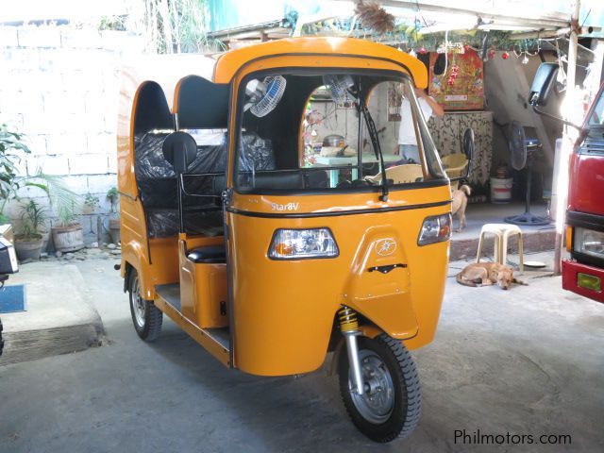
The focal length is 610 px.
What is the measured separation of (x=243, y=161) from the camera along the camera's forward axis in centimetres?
373

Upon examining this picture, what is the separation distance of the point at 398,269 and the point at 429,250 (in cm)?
28

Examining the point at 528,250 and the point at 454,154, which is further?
the point at 454,154

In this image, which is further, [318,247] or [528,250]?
[528,250]

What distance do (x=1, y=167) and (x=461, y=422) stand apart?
21.3 feet

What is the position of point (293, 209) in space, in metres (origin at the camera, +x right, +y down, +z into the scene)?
(-0.04, -0.09, 3.27)

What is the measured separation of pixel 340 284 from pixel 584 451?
1686 millimetres

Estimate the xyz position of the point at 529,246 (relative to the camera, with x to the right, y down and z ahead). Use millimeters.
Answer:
(3167, 282, 8539)

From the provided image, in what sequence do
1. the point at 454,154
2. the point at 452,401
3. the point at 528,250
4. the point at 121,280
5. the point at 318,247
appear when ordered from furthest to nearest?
the point at 454,154, the point at 528,250, the point at 121,280, the point at 452,401, the point at 318,247

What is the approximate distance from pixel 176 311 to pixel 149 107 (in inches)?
75.3

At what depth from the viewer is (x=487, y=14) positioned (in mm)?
6359

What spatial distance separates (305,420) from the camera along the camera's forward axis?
3883 mm

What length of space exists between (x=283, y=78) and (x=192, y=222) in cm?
196

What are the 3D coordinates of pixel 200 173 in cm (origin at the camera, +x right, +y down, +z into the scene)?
(-94, -50, 571)

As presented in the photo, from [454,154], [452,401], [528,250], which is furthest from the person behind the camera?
[454,154]

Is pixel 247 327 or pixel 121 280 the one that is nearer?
pixel 247 327

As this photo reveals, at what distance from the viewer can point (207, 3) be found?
9.07 m

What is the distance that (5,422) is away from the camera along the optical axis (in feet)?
12.8

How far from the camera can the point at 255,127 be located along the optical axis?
210 inches

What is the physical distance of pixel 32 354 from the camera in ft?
16.3

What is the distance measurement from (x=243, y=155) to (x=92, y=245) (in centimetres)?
534

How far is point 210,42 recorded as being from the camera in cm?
915

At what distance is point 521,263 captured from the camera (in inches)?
292
